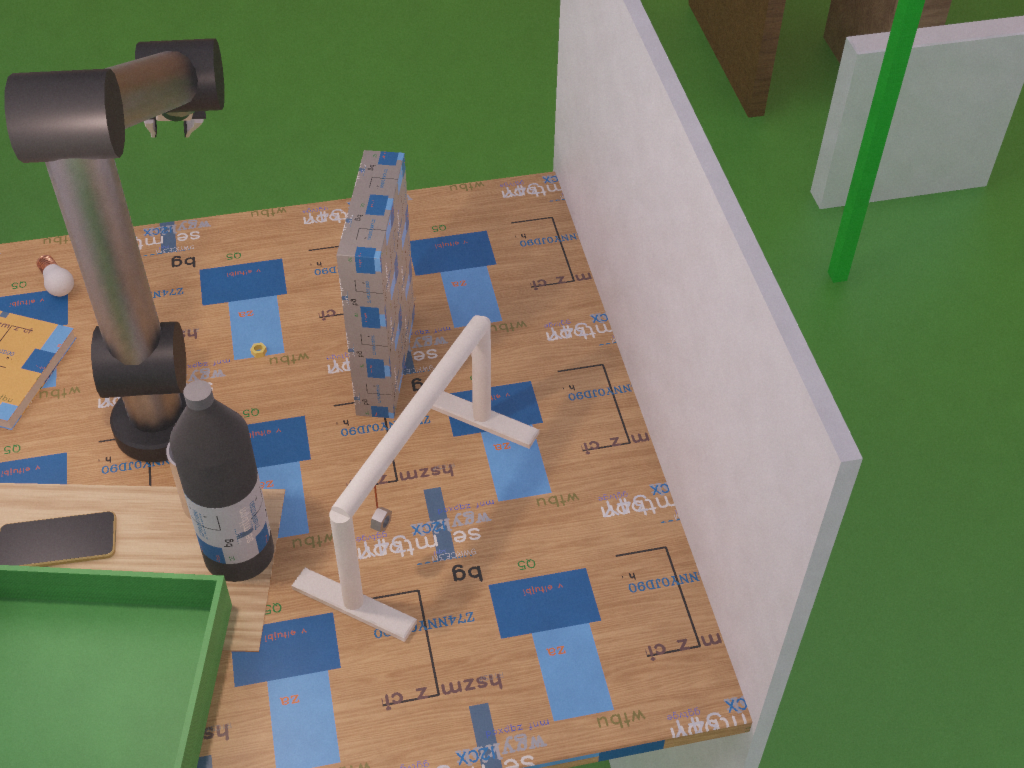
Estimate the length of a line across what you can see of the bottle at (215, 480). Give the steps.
Real span ≈ 8.4 cm
Opposite edges: (183, 488), (257, 472)
Span in pixels = √((257 - 183)² + (488 - 472)²) = 76 px
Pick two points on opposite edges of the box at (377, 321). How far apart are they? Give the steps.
Real span ≈ 36.0 cm
Opposite edges: (366, 150), (384, 417)
Span in pixels = √((384 - 366)² + (417 - 150)²) = 268 px
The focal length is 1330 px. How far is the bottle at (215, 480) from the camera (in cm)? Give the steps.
Depth = focal length × real span / span in pixels = 1330 × 8.4 / 76 = 147.0 cm
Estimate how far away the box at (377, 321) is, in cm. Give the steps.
Depth = focal length × real span / span in pixels = 1330 × 36.0 / 268 = 178.7 cm
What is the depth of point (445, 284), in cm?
199.8
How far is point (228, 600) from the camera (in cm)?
160.6
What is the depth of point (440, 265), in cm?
202.5
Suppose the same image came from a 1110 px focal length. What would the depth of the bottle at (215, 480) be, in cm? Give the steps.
Depth = focal length × real span / span in pixels = 1110 × 8.4 / 76 = 122.7 cm
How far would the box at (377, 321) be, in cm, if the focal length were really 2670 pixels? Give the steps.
Depth = focal length × real span / span in pixels = 2670 × 36.0 / 268 = 358.7 cm
